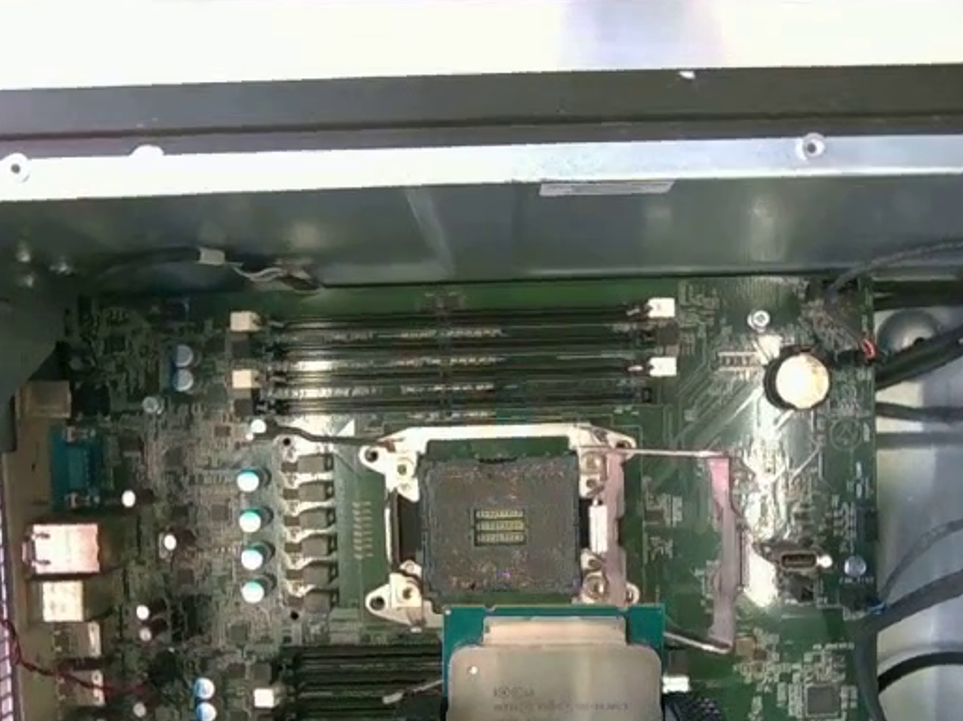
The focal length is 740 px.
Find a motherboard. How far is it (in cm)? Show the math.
Pixel: (330, 469)
Edge pixels: (36, 549), (875, 535)
Apparent size = sqrt((875 - 36)^2 + (549 - 535)^2) = 839 px
True size: about 30.0 cm
Distance = focal length * true size / apparent size = 740 * 30.0 / 839 = 26.5 cm
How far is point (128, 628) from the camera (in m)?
0.278
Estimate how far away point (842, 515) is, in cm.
28.2
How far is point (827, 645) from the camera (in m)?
0.284
